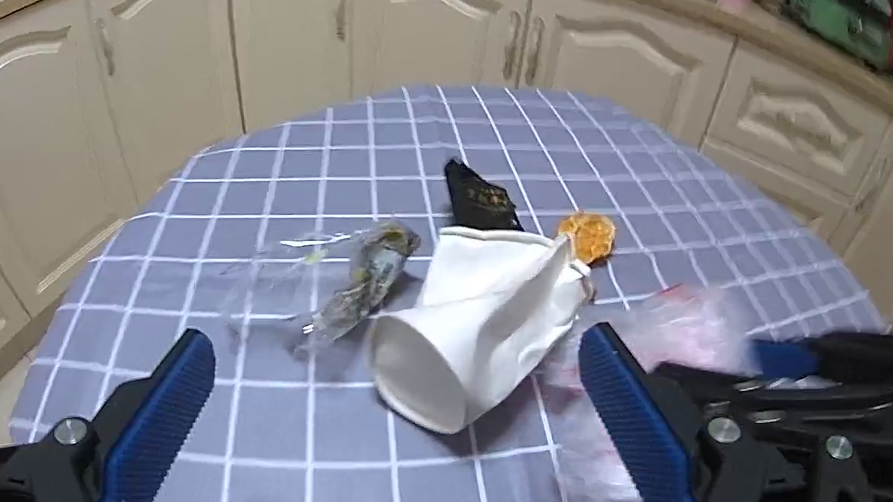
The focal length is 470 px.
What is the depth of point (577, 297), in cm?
19.4
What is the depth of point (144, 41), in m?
0.989
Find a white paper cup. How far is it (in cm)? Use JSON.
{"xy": [475, 333], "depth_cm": 16.2}
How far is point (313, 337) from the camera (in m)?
0.218
